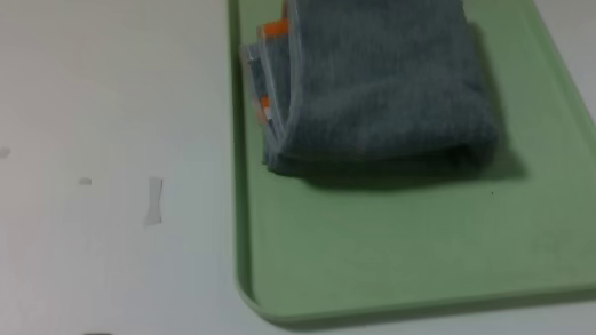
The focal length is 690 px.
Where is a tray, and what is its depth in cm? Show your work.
Location: (547, 225)
Edge pixels: (233, 146), (586, 111)
Size in the image = sqrt((586 - 233)^2 + (146 - 111)^2) = 355 px
True size: about 26.1 cm
Depth = focal length * true size / size in the image = 690 * 26.1 / 355 = 50.7 cm
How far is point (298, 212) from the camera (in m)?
0.463
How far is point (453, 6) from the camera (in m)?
0.535
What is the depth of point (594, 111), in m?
0.531
